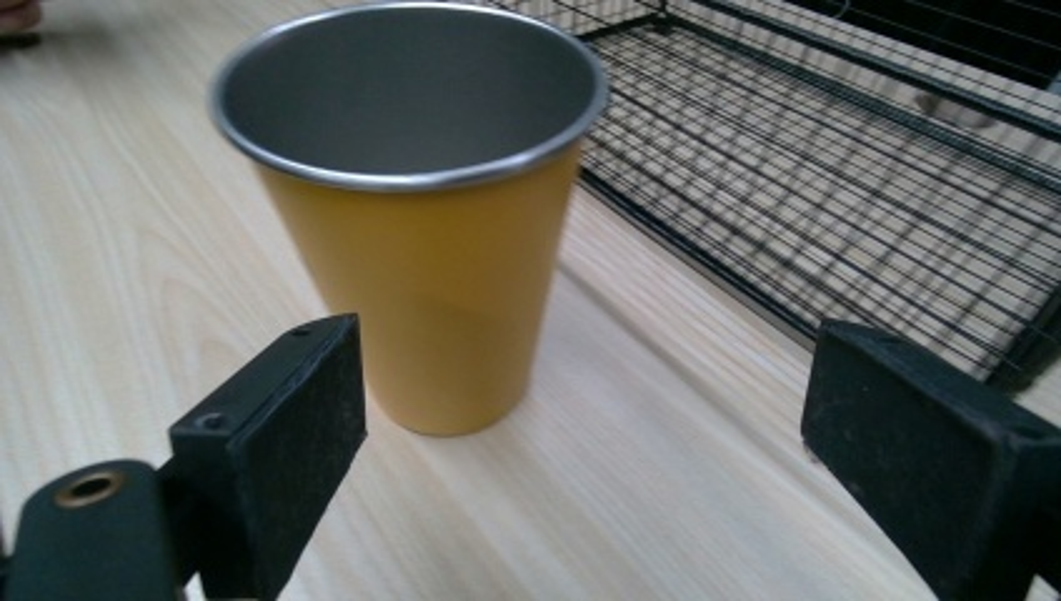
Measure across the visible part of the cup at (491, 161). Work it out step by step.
Actual span ≈ 7.8 cm
Opposite edges: (309, 269), (607, 94)
Span in pixels = √((607 − 309)² + (269 − 94)²) = 346 px
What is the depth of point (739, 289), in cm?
23.1
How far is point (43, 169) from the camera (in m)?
0.276
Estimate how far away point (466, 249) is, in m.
0.114
